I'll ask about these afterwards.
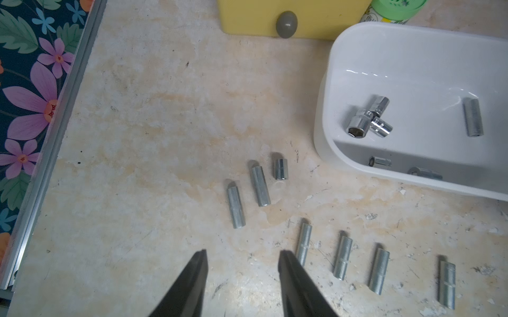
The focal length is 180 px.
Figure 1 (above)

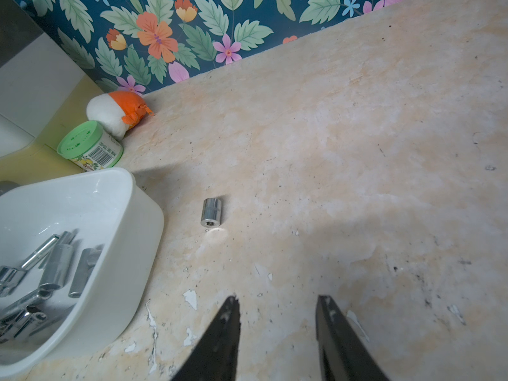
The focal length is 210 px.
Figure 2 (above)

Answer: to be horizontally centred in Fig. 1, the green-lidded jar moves left.
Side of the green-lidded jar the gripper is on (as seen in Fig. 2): right
